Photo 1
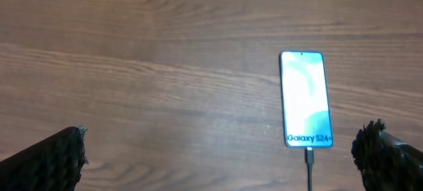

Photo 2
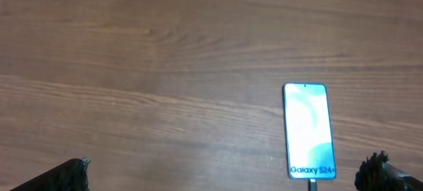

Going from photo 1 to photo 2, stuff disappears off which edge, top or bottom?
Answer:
bottom
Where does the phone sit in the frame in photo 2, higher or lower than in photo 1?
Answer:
lower
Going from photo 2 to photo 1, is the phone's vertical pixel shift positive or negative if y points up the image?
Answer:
positive
